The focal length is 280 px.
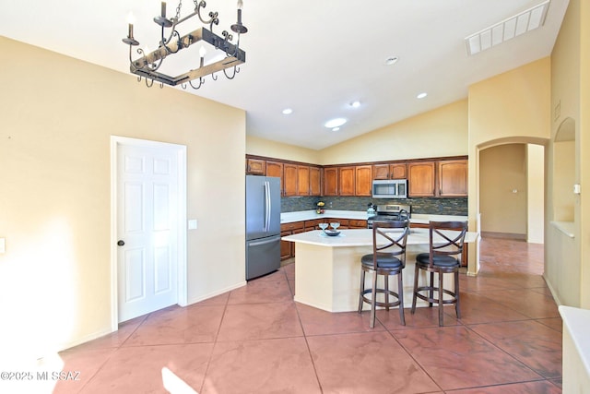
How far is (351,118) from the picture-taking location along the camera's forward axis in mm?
5730

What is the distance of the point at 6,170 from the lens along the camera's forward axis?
96.9 inches

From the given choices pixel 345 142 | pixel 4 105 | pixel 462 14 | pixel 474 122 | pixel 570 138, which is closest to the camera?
pixel 4 105

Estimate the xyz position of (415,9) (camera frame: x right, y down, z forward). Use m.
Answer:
(1.18, -1.83, 2.76)

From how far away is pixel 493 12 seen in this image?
306 cm

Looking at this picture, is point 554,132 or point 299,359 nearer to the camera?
point 299,359

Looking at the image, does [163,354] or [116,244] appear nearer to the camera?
[163,354]

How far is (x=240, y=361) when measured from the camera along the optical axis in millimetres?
2557

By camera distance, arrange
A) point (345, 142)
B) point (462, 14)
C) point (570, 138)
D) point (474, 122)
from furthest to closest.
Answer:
point (345, 142) → point (474, 122) → point (570, 138) → point (462, 14)

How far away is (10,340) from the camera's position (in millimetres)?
2486

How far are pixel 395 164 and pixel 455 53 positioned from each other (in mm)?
2858

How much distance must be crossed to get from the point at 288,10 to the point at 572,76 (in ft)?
10.2

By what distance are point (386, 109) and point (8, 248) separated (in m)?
5.72

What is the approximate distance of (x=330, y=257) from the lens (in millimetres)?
3609

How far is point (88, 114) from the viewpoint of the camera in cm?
291

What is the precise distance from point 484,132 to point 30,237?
20.9ft

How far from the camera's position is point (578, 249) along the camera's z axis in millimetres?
2867

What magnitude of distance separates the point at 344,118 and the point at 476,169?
102 inches

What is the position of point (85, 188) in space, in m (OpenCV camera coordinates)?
(-2.16, -0.09, 2.90)

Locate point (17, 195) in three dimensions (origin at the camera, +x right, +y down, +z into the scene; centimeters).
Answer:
(-248, -2, 251)

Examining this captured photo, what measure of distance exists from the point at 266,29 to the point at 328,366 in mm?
3164

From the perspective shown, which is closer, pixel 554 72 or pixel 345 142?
pixel 554 72

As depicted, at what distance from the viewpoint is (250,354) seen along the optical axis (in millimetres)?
2658
